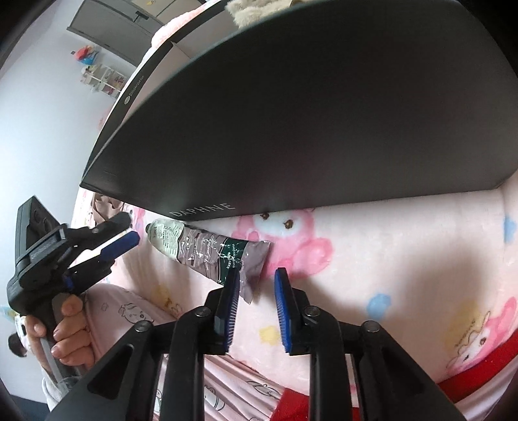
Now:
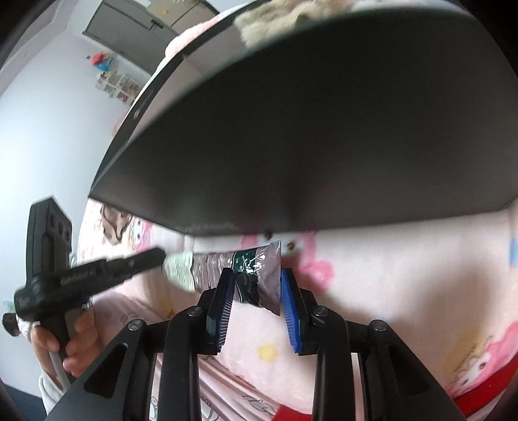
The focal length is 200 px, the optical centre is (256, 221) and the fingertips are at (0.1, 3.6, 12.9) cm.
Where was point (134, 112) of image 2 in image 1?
[125, 98]
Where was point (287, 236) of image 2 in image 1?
[285, 214]
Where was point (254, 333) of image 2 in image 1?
[255, 315]
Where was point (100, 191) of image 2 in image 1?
[91, 178]
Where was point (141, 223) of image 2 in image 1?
[133, 212]
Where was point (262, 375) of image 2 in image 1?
[265, 359]
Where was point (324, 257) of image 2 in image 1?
[322, 234]
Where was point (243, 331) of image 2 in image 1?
[244, 315]
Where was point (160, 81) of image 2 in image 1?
[149, 68]
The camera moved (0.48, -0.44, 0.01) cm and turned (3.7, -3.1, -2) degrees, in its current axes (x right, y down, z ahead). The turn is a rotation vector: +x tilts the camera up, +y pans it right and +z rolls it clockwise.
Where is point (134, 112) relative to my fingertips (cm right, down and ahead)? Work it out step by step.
Match in image 1: (125, 98)
Lens distortion: too large to triangulate
Depth ~ 15.7 cm
Right of the camera ~ -12.6 cm
Down from the camera ~ -11.4 cm
From the fingertips = (right, down, depth) - fingertips = (-12.6, -11.4, 15.7) - (0.1, 3.6, 12.9) = (-12.7, -15.0, 2.8) cm
Between the fingers? no
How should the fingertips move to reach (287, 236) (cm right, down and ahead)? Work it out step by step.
Match in image 1: (285, 214)
Lens distortion: small
With the camera's turn undone = (285, 214) rotated by (-3.7, 3.1, 2) degrees = (296, 228)
Parallax in x = 296 - 287 = 9 px, too small to triangulate
Depth ~ 13.7 cm
Right of the camera = (x - centre x) * depth / focal length = (287 - 256) * 13.7 / 200 = 2.1 cm
Down from the camera = (y - centre y) * depth / focal length = (236 - 221) * 13.7 / 200 = 1.0 cm
From the fingertips = (right, down, depth) - fingertips = (2.1, 1.0, 13.7) - (0.1, 3.6, 12.9) = (2.0, -2.6, 0.8) cm
Between the fingers? no
